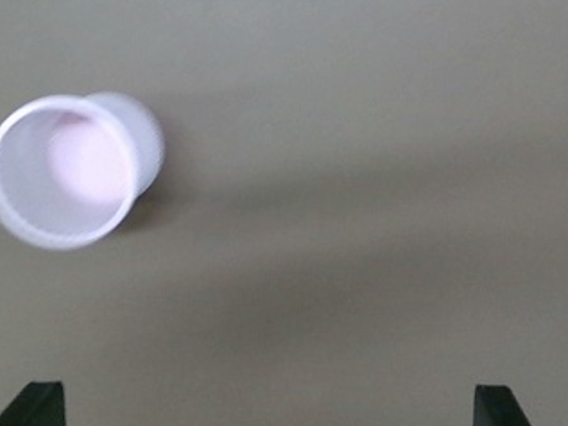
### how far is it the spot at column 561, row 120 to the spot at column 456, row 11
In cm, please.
The spot at column 456, row 11 lies at a distance from the spot at column 561, row 120 of about 11.4 cm.

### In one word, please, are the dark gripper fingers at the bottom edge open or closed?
Open

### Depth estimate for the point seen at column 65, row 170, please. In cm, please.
The camera depth at the point seen at column 65, row 170 is 50.2 cm.

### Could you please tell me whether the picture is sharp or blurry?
The picture is rather blurry.

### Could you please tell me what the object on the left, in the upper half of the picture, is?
A white cup

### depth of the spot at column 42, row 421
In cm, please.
In camera coordinates, the spot at column 42, row 421 has a depth of 14.5 cm.

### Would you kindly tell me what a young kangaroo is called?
A joey

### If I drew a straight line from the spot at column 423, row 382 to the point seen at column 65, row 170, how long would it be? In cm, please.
The Euclidean distance from the spot at column 423, row 382 to the point seen at column 65, row 170 measures 31.5 cm.

